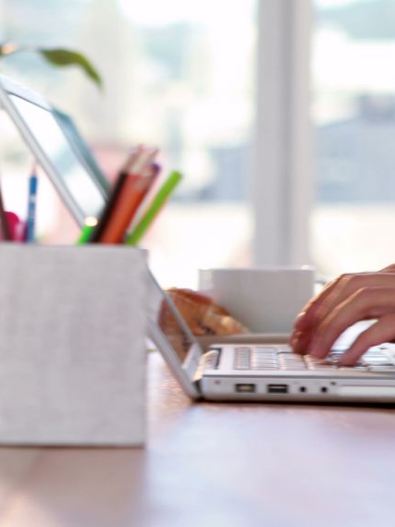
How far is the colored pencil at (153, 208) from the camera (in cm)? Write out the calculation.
Edges: (179, 171), (128, 245)
Physical size parallel to the image plane ~ 4.7 cm
Apparent size = sqrt((179 - 128)**2 + (245 - 171)**2) = 90 px
Focal length ~ 2060 px
Depth = focal length * physical size / apparent size = 2060 * 4.7 / 90 = 107.6 cm
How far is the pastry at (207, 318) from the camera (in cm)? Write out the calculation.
Edges: (166, 291), (246, 332)
Physical size parallel to the image plane ~ 6.7 cm
Apparent size = sqrt((246 - 166)**2 + (332 - 291)**2) = 90 px
Depth = focal length * physical size / apparent size = 2060 * 6.7 / 90 = 153.4 cm
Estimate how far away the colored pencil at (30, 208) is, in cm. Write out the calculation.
Edges: (33, 165), (29, 243)
Physical size parallel to the image plane ~ 3.9 cm
Apparent size = sqrt((33 - 29)**2 + (243 - 165)**2) = 78 px
Depth = focal length * physical size / apparent size = 2060 * 3.9 / 78 = 103.0 cm
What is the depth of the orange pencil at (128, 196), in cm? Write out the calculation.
Edges: (157, 148), (106, 244)
Physical size parallel to the image plane ~ 5.3 cm
Apparent size = sqrt((157 - 106)**2 + (244 - 148)**2) = 109 px
Depth = focal length * physical size / apparent size = 2060 * 5.3 / 109 = 100.2 cm
